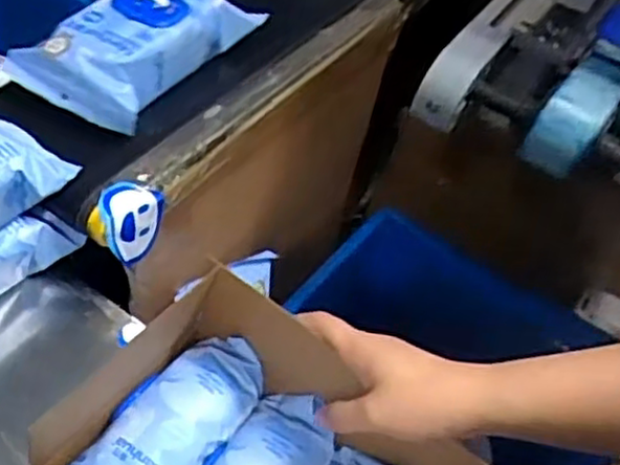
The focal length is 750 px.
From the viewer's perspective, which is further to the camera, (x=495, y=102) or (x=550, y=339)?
(x=550, y=339)

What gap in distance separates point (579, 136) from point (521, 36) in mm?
124

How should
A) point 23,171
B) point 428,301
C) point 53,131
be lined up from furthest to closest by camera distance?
point 428,301 → point 53,131 → point 23,171

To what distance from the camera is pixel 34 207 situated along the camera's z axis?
0.725 m

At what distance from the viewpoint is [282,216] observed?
1.093m

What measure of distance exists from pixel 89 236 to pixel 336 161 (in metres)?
0.490

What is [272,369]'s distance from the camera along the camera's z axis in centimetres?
59.2

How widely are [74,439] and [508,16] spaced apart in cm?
59.2

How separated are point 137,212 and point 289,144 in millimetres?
309

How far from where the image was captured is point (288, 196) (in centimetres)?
107.2

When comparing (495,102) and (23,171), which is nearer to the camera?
(23,171)

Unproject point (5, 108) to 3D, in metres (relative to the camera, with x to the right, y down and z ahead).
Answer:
(-0.317, -0.133, 0.751)

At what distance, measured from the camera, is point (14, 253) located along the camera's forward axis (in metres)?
0.695

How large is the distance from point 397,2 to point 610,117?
37.4 centimetres

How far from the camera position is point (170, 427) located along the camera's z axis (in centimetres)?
55.4

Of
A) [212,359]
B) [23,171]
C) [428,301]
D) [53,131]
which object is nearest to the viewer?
[212,359]

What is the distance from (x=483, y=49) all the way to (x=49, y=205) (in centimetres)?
44.4

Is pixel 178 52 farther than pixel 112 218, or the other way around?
pixel 178 52

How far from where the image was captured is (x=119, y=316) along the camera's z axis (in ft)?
2.420

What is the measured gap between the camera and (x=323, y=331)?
53.5 centimetres

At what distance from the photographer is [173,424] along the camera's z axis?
556 mm

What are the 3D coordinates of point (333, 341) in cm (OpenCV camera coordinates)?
(1.3, 7.5, 53.0)

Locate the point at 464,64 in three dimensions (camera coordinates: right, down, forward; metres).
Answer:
(0.135, -0.156, 0.785)
